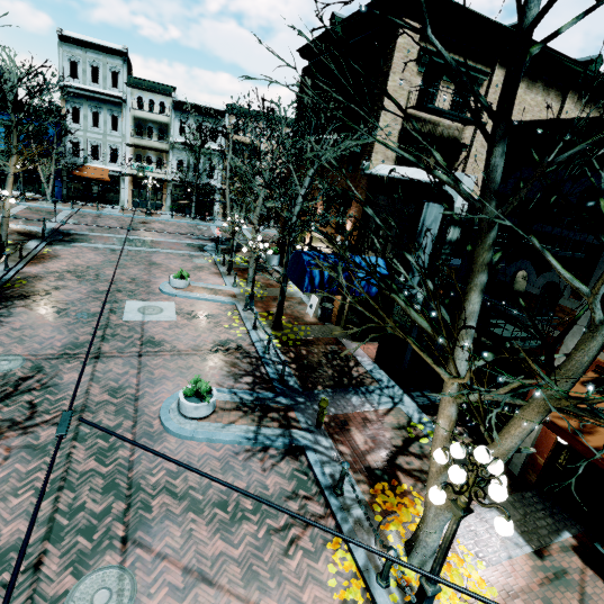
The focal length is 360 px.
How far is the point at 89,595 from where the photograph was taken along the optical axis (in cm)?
620

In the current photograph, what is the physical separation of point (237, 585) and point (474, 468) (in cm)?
471

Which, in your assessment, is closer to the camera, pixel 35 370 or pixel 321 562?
pixel 321 562

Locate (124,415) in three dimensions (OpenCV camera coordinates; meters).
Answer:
(-4.83, 3.07, 10.09)

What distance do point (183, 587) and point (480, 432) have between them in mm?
9500

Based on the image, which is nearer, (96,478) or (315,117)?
(96,478)

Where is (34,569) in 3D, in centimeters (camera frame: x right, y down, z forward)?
(-454, 453, 643)

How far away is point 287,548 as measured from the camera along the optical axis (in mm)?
7450

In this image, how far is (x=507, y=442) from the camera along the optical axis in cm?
585

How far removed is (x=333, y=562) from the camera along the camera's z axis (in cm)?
733

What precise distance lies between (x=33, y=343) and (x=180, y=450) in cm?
722

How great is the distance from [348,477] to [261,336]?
747 cm

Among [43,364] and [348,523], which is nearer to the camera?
[348,523]

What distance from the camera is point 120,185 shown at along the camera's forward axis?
36.4 m

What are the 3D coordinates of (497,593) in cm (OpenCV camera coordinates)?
(380, 561, 713)

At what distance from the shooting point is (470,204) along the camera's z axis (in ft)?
18.2

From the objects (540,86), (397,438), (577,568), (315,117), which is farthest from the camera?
(540,86)

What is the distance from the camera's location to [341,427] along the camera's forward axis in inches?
429

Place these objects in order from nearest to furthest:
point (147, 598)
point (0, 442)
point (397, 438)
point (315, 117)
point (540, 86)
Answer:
point (147, 598)
point (0, 442)
point (397, 438)
point (315, 117)
point (540, 86)

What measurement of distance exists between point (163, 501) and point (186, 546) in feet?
3.79

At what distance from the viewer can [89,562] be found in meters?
6.66

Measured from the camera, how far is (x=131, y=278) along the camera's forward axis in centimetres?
1949

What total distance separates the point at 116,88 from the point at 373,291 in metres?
34.4
